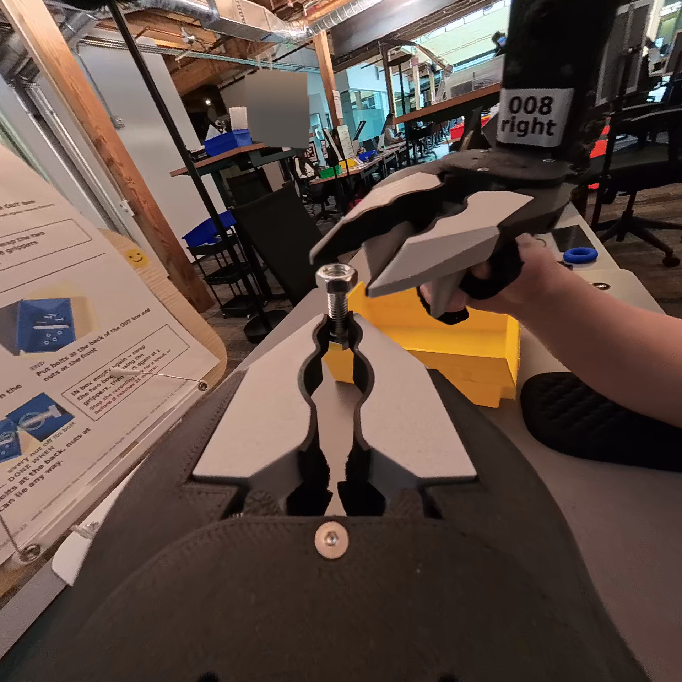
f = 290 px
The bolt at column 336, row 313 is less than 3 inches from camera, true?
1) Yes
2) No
2)

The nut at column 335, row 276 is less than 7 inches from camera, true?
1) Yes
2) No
1)

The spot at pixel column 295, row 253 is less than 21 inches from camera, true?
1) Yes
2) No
2)

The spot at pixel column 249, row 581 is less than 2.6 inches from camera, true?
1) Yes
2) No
1)

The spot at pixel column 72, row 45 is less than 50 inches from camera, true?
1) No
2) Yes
1)

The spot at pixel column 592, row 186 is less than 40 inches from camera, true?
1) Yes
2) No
2)

